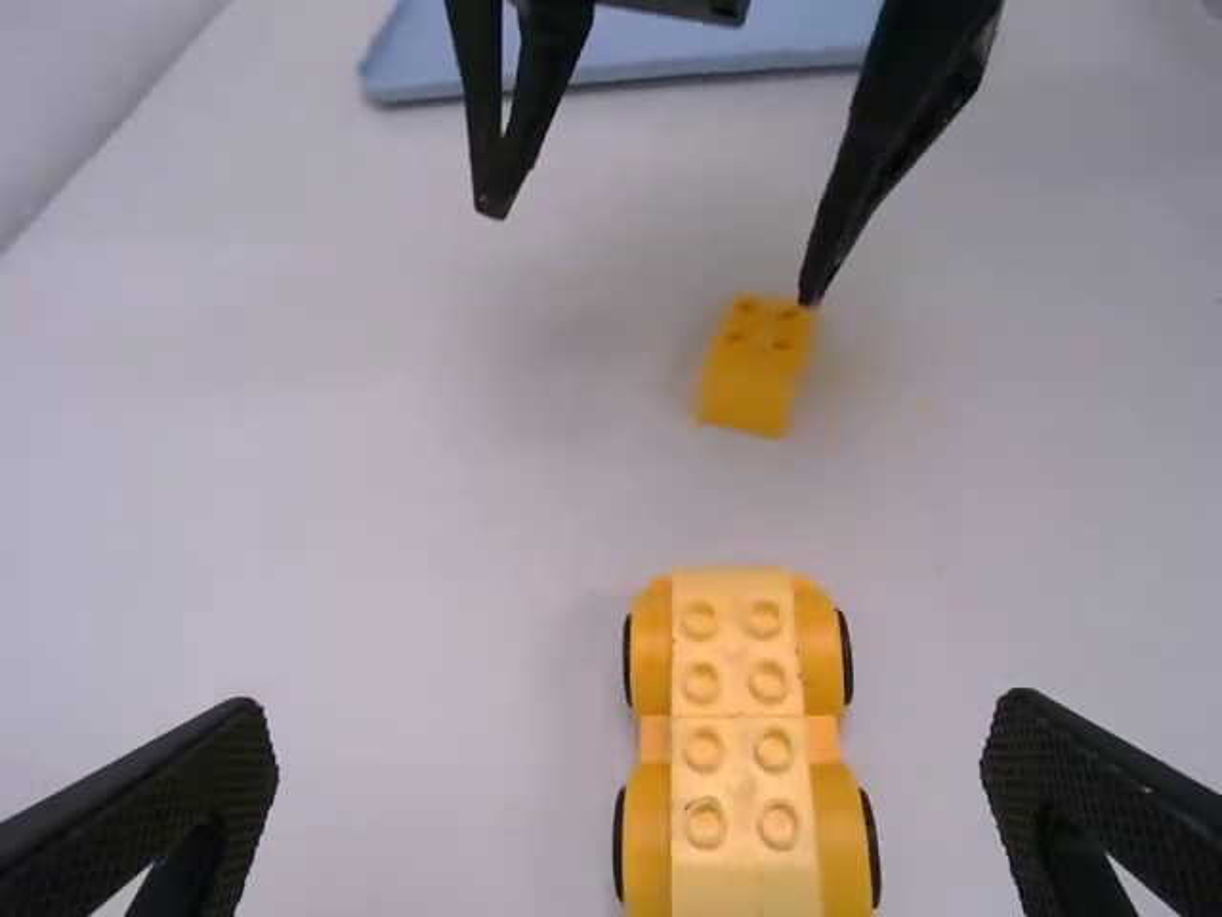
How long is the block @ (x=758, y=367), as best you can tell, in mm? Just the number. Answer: 51
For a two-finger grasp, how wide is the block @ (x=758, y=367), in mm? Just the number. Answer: 33
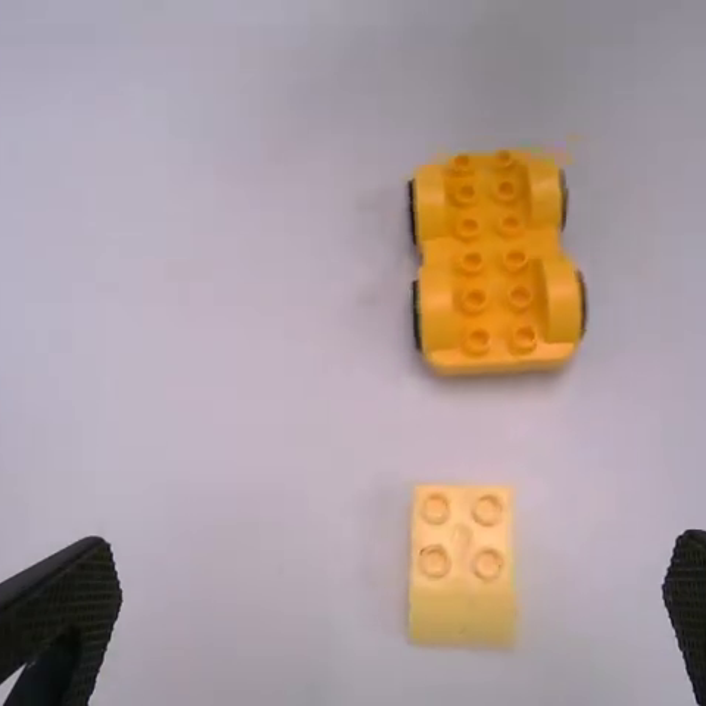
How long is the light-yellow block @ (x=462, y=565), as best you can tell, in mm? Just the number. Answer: 48
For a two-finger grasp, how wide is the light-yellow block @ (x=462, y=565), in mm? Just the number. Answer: 31
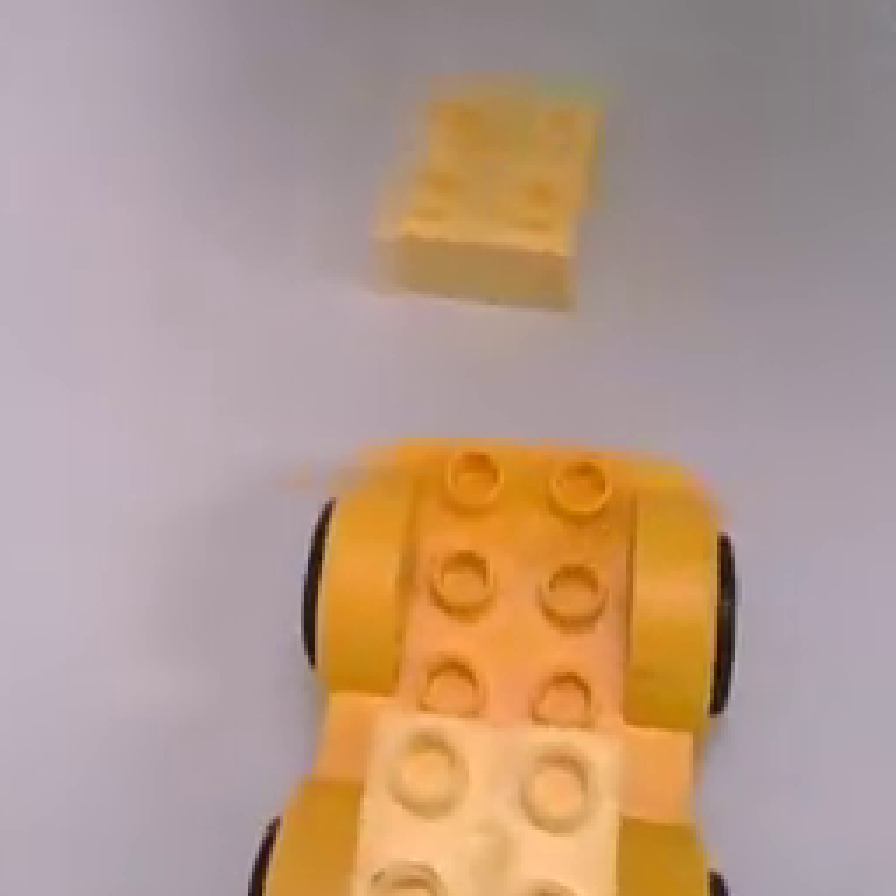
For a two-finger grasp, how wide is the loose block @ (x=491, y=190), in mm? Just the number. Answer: 35
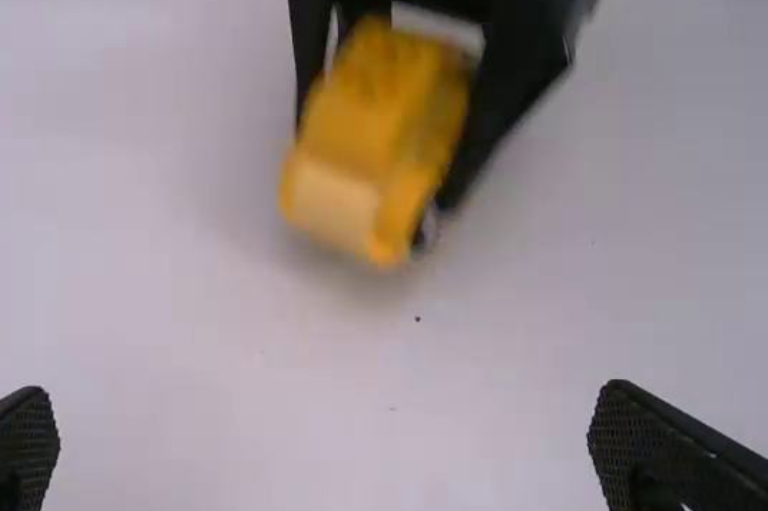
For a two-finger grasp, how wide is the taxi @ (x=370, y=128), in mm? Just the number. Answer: 54
